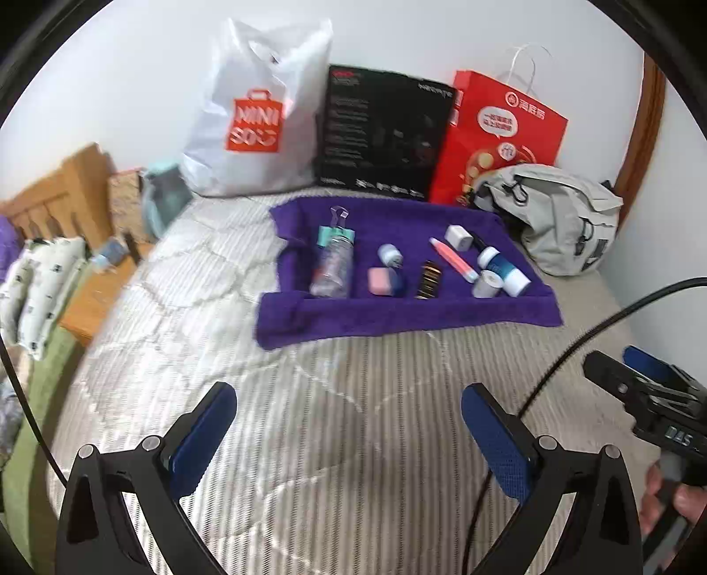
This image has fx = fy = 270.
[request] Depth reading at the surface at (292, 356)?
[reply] 9.6 inches
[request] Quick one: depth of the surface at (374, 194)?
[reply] 18.7 inches
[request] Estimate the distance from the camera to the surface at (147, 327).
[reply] 9.5 inches
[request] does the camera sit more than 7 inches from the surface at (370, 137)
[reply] yes
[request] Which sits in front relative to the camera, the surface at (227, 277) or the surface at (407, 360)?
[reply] the surface at (407, 360)
